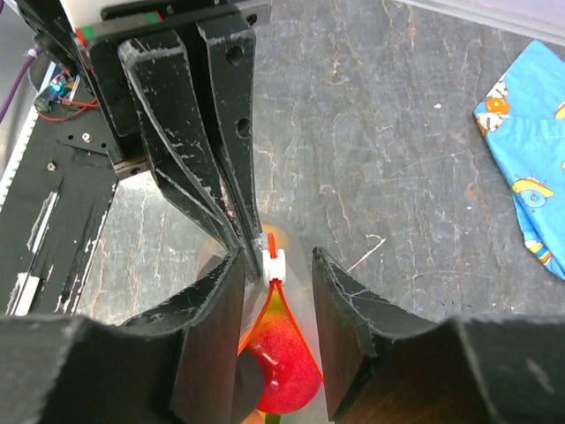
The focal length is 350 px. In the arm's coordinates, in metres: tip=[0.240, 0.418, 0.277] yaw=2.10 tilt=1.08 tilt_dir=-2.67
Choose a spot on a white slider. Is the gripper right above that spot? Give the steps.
White slider: at (272, 261)
Spot straight below the gripper: (278, 252)
Gap right in the image ≈ -0.003 m
Gap up in the image ≈ -0.005 m
Image right, in the arm's axes = (cos(yaw), sin(yaw)) = (cos(2.10), sin(2.10)) = (-0.505, 0.863)
Image up, in the arm's axes = (-sin(yaw), cos(yaw)) = (-0.863, -0.505)
Move = gap right * image right + gap up * image up = -0.003 * (-0.505, 0.863) + (-0.005) * (-0.863, -0.505) = (0.006, 0.000) m
New position = tip + move = (0.240, 0.418) + (0.006, 0.000) = (0.246, 0.418) m
Distance to move = sqrt(0.006^2 + 0.000^2) = 0.006 m
Lined up (within 0.02 m)? 0.006 < 0.02, so yes
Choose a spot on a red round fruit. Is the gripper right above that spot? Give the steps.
Red round fruit: at (284, 372)
Spot straight below the gripper: (278, 252)
Gap right in the image ≈ 0.016 m
Gap up in the image ≈ -0.077 m
Image right, in the arm's axes = (cos(yaw), sin(yaw)) = (cos(2.10), sin(2.10)) = (-0.505, 0.863)
Image up, in the arm's axes = (-sin(yaw), cos(yaw)) = (-0.863, -0.505)
Move = gap right * image right + gap up * image up = 0.016 * (-0.505, 0.863) + (-0.077) * (-0.863, -0.505) = (0.058, 0.053) m
New position = tip + move = (0.240, 0.418) + (0.058, 0.053) = (0.298, 0.471) m
Distance to move = sqrt(0.058^2 + 0.053^2) = 0.079 m
Lined up (within 0.02 m)? 0.079 >= 0.02, so no
